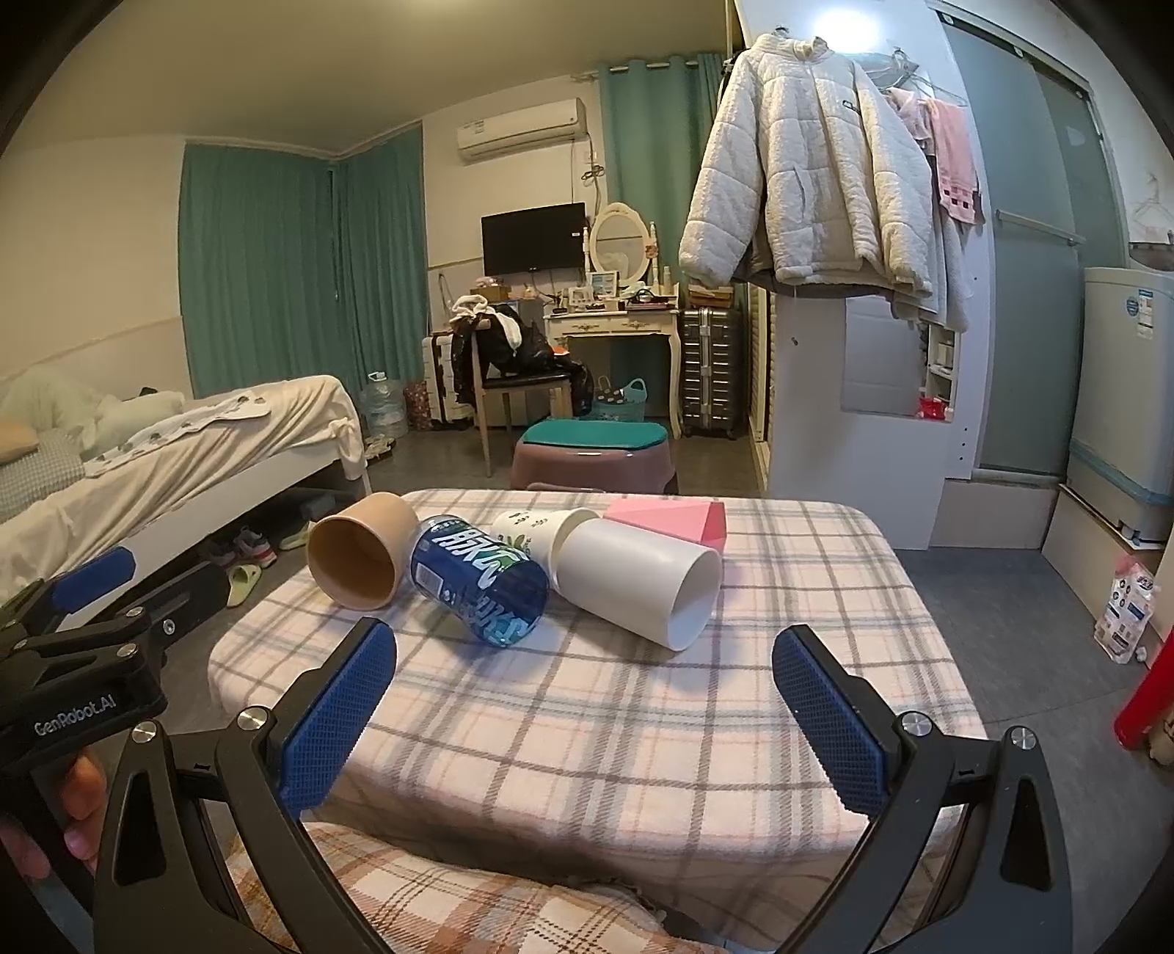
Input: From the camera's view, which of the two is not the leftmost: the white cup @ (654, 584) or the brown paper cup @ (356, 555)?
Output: The white cup
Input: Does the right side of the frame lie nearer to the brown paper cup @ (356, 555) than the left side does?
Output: No
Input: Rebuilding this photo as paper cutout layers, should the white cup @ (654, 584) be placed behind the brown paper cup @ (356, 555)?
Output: No
